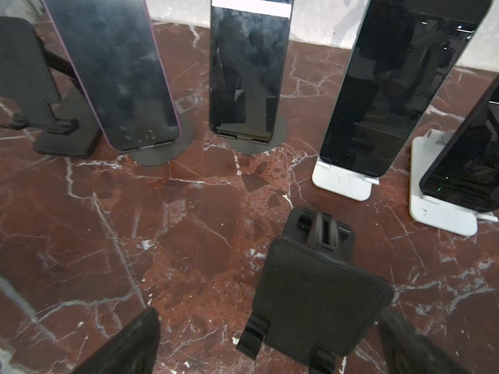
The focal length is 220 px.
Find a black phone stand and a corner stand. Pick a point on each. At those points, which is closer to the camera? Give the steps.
Black phone stand: at (319, 301), depth ≈ 12.4 cm
Corner stand: at (153, 155), depth ≈ 27.3 cm
Comparison: 12.4 < 27.3
Closer: black phone stand
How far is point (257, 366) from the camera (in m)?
0.184
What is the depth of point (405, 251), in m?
0.226
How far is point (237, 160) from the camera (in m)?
0.272
